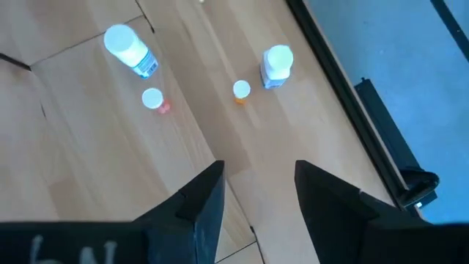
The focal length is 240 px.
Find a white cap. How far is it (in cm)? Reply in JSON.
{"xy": [152, 95], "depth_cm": 31.5}
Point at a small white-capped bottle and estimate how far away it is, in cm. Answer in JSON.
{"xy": [124, 45], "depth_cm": 29.6}
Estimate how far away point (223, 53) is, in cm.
43.5
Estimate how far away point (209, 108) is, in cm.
42.3
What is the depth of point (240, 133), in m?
0.421
